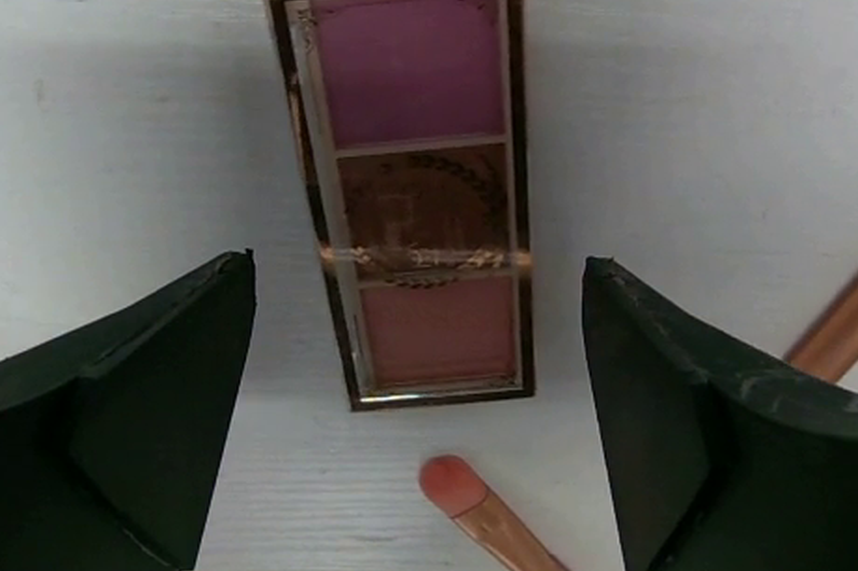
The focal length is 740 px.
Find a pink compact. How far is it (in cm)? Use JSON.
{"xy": [400, 55], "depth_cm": 14.1}
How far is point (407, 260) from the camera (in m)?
0.166
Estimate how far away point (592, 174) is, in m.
0.160
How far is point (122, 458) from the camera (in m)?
0.090
